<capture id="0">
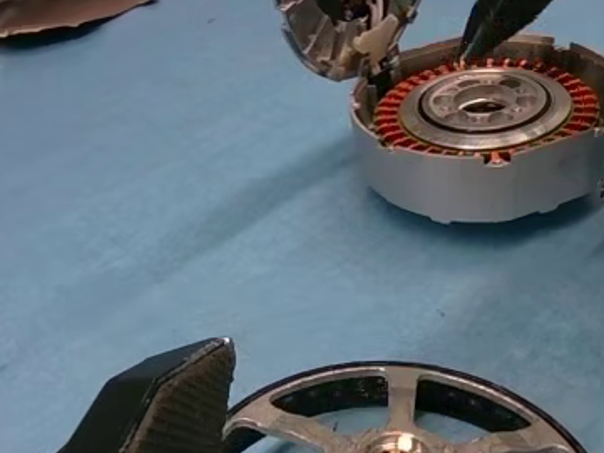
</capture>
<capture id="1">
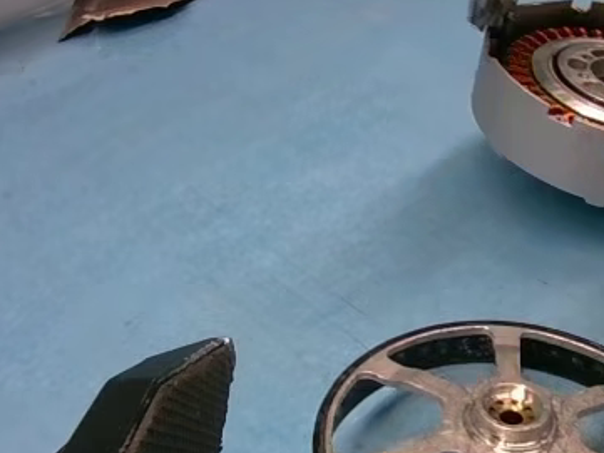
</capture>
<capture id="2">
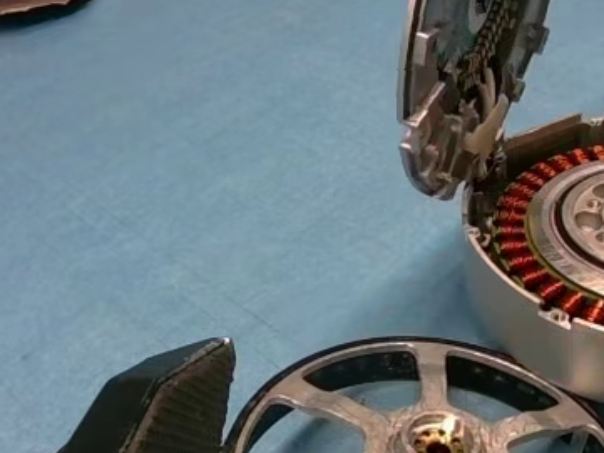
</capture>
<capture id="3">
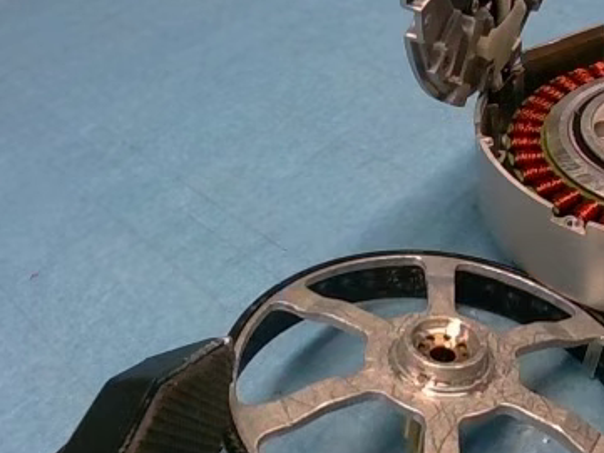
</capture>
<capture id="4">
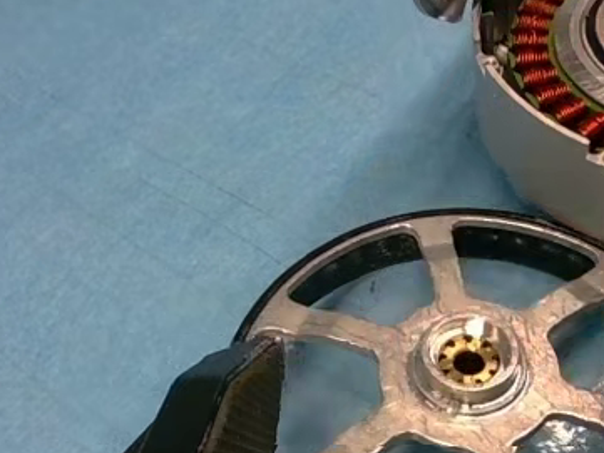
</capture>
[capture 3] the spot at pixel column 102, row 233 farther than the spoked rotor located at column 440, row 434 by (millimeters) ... 99
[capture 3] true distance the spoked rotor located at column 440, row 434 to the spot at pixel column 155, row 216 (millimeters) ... 124
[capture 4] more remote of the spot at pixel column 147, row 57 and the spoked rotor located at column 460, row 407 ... spot at pixel column 147, row 57
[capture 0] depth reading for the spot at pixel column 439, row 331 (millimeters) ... 204
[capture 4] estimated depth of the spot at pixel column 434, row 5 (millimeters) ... 112
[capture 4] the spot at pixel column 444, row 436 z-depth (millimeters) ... 102
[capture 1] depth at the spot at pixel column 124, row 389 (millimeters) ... 81
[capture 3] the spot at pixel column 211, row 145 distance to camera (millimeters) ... 224
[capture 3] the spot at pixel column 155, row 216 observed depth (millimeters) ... 203
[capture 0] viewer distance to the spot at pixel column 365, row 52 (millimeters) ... 241
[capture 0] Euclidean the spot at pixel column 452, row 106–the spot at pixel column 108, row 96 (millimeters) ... 211
